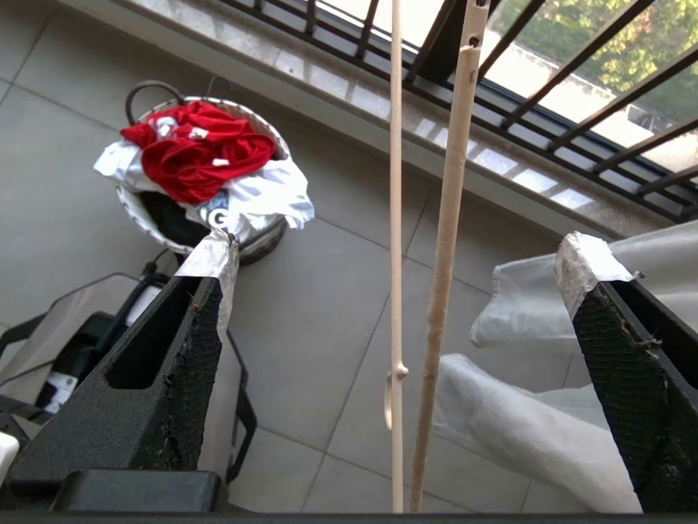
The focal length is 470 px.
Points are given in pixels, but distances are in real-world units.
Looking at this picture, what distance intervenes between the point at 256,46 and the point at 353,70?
0.774ft

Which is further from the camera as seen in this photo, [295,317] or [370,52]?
[295,317]

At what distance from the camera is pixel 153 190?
3.382ft

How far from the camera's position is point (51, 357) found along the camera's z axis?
1.04m

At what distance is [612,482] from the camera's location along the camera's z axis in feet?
1.28

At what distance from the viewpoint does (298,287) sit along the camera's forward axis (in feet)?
4.44

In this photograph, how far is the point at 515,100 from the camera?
1091 mm

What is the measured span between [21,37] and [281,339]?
43.60 inches

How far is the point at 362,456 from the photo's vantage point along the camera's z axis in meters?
1.34

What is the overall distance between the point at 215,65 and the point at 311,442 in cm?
104.9

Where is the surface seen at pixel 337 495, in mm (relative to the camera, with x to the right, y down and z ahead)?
(-33, 658, 1330)

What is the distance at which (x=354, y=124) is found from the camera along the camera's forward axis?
4.014 feet

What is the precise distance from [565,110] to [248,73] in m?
0.77

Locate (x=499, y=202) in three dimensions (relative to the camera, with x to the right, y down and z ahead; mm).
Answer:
(426, -167, 1331)

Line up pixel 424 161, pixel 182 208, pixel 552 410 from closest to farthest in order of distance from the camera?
pixel 552 410 < pixel 182 208 < pixel 424 161

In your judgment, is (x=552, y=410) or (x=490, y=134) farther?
(x=490, y=134)

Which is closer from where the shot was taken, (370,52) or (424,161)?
(370,52)

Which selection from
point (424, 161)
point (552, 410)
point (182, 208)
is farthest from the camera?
point (424, 161)

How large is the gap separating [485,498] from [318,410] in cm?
56.5

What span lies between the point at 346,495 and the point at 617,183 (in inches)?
43.19

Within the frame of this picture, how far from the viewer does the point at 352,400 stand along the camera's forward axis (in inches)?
52.93

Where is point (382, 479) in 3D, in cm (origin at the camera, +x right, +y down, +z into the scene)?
(9.5, 61.9, 133.9)

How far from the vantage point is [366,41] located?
1.03 metres
